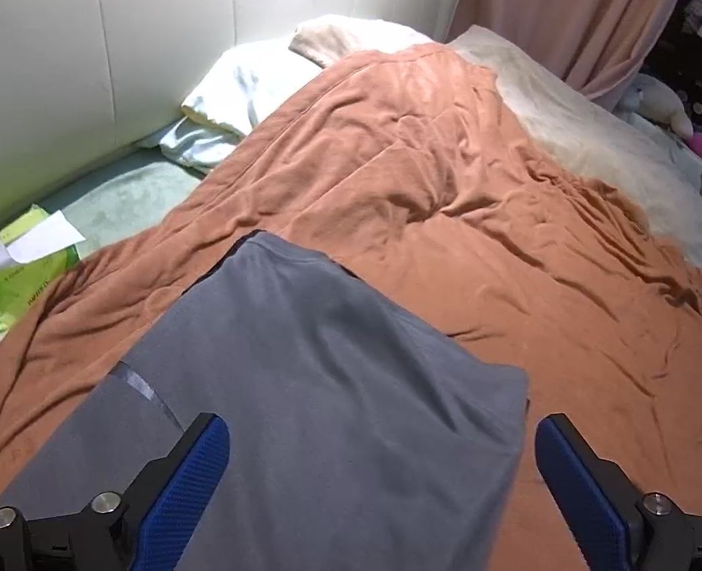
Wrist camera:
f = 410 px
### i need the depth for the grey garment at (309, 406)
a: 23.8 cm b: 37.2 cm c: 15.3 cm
a

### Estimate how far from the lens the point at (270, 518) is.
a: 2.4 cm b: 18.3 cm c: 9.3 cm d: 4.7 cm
b

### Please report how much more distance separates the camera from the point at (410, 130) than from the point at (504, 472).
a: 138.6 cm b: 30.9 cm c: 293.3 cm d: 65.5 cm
b

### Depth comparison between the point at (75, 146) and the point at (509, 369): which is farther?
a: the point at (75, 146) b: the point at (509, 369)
a

